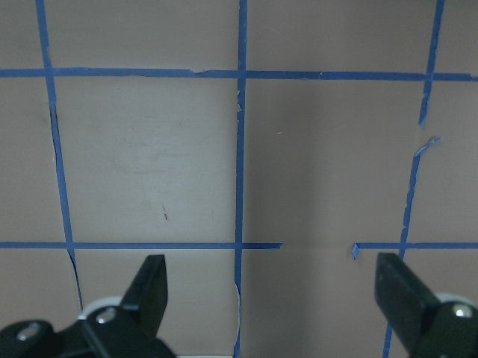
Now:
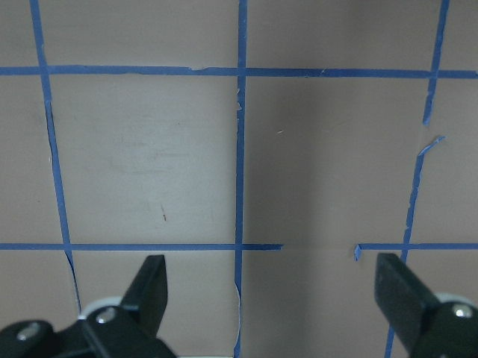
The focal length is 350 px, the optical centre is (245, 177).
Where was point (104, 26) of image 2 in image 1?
[108, 29]
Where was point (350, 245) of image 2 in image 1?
[348, 244]
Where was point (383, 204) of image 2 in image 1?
[380, 204]
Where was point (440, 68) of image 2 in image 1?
[435, 71]
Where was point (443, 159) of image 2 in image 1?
[438, 160]
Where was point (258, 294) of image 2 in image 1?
[257, 294]
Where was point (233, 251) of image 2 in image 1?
[233, 250]
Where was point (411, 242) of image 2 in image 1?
[408, 241]
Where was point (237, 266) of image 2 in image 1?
[236, 265]
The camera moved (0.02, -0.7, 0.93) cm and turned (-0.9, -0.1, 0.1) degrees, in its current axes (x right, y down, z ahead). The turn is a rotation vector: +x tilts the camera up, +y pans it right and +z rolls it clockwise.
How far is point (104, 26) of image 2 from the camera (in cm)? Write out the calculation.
Same point in image 1: (108, 29)
Lens distortion: small
Without the rotation = (108, 29) rotated by (0.9, 0.1, -0.1) degrees = (108, 23)
Parallax in x = 108 − 104 = 4 px, too small to triangulate
Estimated depth ≈ 40.5 cm
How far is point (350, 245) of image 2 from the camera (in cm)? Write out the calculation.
Same point in image 1: (348, 244)
Lens distortion: small
Without the rotation = (348, 244) rotated by (0.9, 0.1, -0.1) degrees = (348, 238)
Parallax in y = 238 − 245 = -7 px, too small to triangulate
Estimated depth ≈ 49.7 cm
